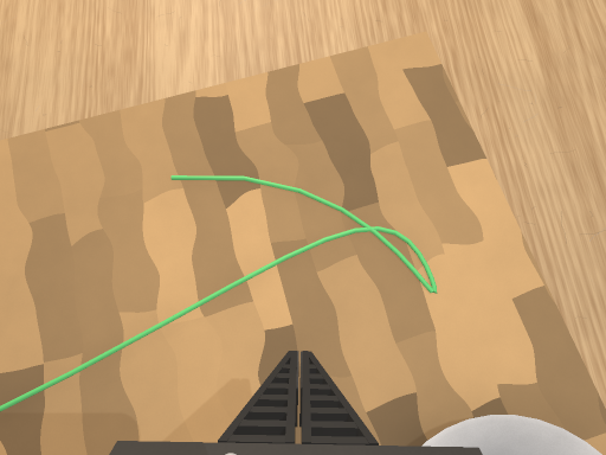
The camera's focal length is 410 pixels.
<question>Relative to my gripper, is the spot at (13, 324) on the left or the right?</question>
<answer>left</answer>
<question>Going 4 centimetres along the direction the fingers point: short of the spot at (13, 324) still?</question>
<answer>yes</answer>
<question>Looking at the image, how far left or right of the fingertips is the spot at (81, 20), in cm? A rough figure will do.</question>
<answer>left by 18 centimetres</answer>
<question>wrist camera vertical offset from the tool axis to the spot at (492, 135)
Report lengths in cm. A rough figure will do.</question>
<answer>up by 8 centimetres</answer>
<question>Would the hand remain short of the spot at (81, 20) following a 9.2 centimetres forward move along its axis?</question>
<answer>yes</answer>
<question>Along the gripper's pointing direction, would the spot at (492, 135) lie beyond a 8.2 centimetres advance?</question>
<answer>yes</answer>
